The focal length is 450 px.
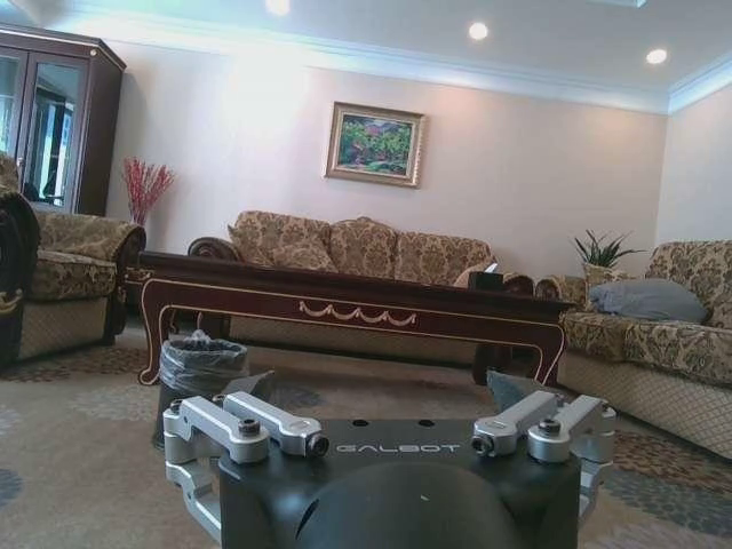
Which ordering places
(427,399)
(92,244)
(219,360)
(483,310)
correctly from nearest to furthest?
(219,360), (483,310), (427,399), (92,244)

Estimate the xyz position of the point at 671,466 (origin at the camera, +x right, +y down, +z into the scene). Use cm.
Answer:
(101.8, 61.8, 145.0)

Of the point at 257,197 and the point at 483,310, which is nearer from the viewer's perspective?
the point at 483,310

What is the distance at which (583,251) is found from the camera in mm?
3720

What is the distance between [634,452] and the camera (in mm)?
1545

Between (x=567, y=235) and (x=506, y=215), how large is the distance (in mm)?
576

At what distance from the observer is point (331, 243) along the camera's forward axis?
354.0 centimetres

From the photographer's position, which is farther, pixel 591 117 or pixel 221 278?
pixel 591 117

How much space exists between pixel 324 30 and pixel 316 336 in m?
2.559

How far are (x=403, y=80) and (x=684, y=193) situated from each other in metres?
2.544

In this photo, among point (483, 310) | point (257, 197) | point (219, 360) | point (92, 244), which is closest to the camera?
point (219, 360)

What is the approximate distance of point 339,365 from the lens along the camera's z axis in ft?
8.473

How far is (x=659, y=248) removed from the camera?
2.689 m

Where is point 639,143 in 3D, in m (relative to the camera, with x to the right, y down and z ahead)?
(2.501, -1.201, 3.972)

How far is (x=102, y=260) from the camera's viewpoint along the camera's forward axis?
7.185 feet

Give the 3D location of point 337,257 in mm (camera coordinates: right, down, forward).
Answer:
(-176, -153, 3504)

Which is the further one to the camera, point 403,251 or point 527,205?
point 527,205

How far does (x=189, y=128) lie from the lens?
3.777 meters

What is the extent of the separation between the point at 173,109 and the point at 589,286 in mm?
3477

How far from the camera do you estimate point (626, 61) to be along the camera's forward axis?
3.590m

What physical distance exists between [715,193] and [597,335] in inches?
86.86

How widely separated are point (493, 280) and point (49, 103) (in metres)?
3.547

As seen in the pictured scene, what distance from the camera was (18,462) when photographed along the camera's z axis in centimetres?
98.1
